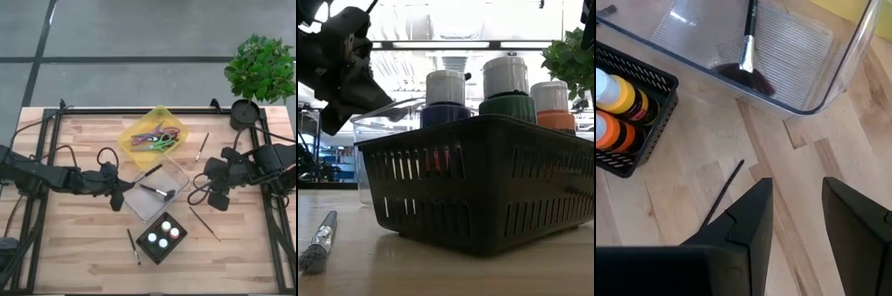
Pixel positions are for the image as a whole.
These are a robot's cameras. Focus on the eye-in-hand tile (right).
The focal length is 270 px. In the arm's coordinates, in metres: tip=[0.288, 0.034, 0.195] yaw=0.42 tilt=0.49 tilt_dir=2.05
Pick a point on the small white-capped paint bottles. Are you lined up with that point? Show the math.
Small white-capped paint bottles: pixel (621, 94)
Where the gripper would land: (793, 185)
Offset right in the picture ≈ -0.157 m
Offset up in the picture ≈ 0.081 m
Picture right, in the arm's axes = (cos(yaw), sin(yaw)) = (cos(0.42), sin(0.42)) = (0.913, 0.408)
Picture up, in the arm's axes = (-sin(yaw), cos(yaw)) = (-0.408, 0.913)
Move = offset right × picture right + offset up × picture up = -0.157 × (0.913, 0.408) + 0.081 × (-0.408, 0.913) = (-0.176, 0.010) m
Goal = tip + move = (0.288, 0.034) + (-0.176, 0.010) = (0.112, 0.044) m
Distance to move = √((-0.176)² + 0.010²) = 0.176 m
Lined up (within 0.02 m)? 0.176 ≥ 0.02, so no
